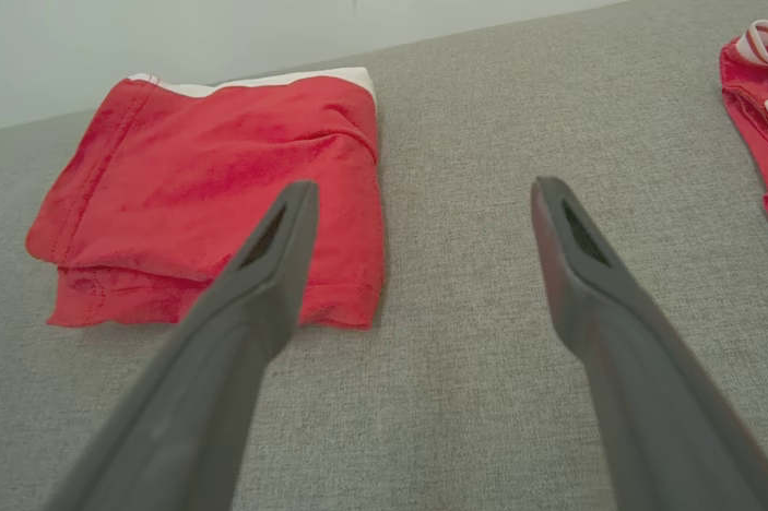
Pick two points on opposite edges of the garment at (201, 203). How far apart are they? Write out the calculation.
Actual size ~ 16.2 cm
Endpoints: (40, 209), (378, 197)
Apparent size = sqrt((378 - 40)**2 + (209 - 197)**2) = 338 px
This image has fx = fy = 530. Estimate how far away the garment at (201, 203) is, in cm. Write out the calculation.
Distance from the camera = focal length * actual size / apparent size = 530 * 16.2 / 338 = 25.4 cm
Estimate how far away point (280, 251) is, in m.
0.089
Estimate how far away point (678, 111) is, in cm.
29.4
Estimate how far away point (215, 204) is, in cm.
25.2
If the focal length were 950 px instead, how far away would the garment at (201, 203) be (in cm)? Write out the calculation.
Distance from the camera = focal length * actual size / apparent size = 950 * 16.2 / 338 = 45.5 cm
